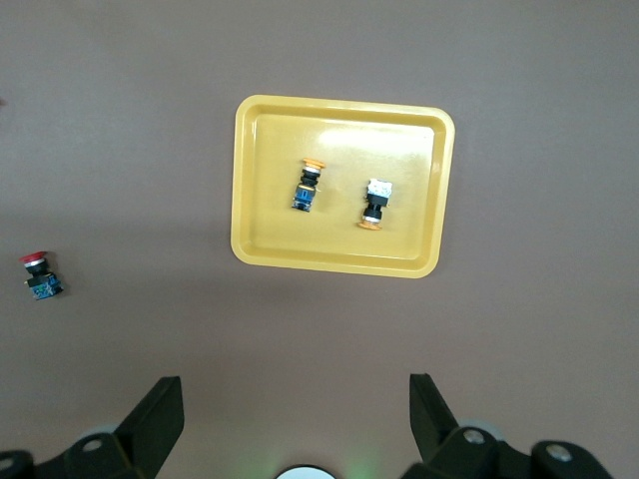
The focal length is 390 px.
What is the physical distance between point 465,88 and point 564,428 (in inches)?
23.93

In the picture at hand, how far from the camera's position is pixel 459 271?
63.7 cm

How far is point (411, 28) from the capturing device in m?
0.578

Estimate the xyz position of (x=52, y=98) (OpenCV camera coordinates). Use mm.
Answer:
(-442, -234, 627)

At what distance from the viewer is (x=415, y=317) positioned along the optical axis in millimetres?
655

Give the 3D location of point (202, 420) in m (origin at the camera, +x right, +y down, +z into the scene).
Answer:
(-0.222, 0.333, 0.712)

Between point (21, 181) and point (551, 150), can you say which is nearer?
point (551, 150)

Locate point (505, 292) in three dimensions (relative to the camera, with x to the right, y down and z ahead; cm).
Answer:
(30.5, 8.6, 63.9)

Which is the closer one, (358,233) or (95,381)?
(358,233)

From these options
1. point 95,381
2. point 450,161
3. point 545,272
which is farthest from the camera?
point 95,381

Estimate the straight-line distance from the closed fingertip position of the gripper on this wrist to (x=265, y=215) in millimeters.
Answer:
495

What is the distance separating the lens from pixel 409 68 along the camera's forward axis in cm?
58.8

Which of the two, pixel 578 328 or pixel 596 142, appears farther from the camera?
pixel 578 328

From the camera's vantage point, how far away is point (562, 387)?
661 millimetres

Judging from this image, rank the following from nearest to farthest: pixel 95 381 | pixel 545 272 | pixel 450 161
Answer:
1. pixel 450 161
2. pixel 545 272
3. pixel 95 381

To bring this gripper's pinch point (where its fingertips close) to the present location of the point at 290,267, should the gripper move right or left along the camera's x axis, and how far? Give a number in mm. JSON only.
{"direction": "left", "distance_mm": 43}

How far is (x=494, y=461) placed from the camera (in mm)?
96

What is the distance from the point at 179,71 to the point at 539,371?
78.0 centimetres

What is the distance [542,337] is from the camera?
2.127 ft

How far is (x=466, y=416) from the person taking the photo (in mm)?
681

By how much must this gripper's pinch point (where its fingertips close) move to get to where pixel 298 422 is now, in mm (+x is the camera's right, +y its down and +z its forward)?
(-33, 272, 538)

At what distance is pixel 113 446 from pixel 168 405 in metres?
0.033

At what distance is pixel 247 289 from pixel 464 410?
0.439 metres

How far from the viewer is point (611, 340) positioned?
25.28 inches

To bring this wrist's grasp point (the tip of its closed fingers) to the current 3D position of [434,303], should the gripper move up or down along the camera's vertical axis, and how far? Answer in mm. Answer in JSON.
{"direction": "down", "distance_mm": 46}

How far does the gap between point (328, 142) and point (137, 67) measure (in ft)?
1.078
